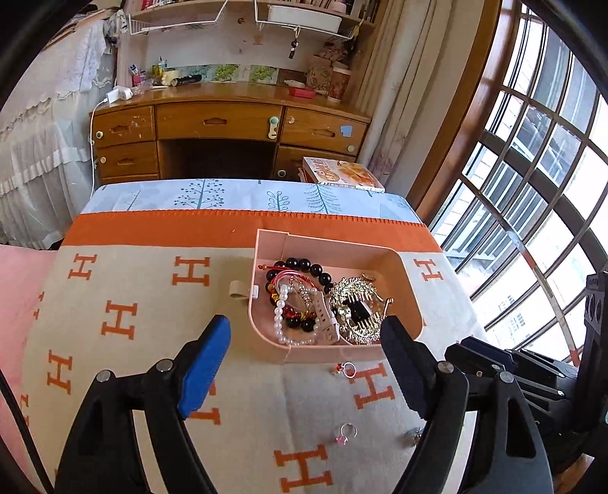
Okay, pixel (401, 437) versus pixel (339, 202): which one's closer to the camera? pixel (401, 437)
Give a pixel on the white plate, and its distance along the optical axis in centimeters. Can't see any white plate
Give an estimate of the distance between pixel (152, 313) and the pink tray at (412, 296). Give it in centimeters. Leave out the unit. 28.5
